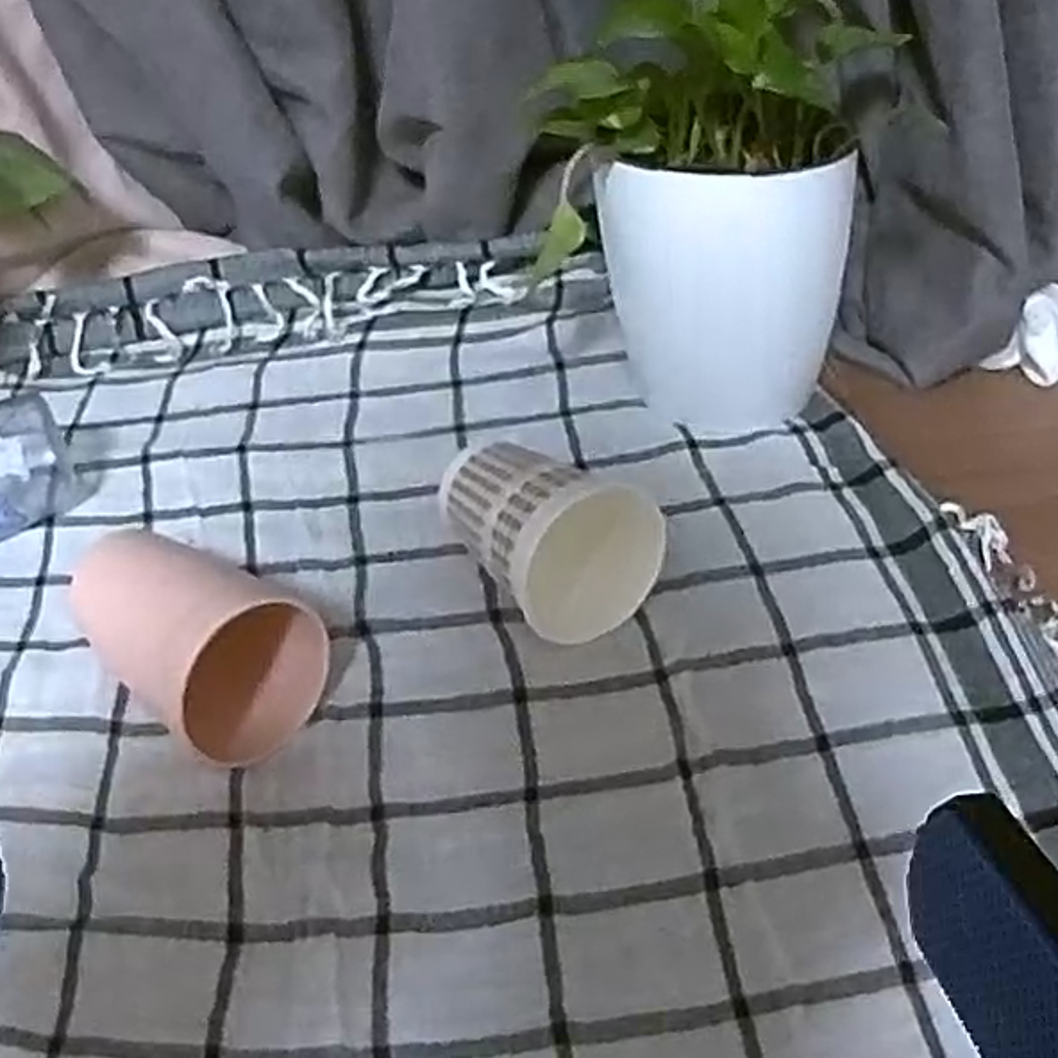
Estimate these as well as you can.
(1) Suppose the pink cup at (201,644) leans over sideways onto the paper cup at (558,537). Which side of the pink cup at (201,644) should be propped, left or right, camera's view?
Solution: Right.
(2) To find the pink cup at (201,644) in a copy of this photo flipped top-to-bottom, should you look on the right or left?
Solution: Left.
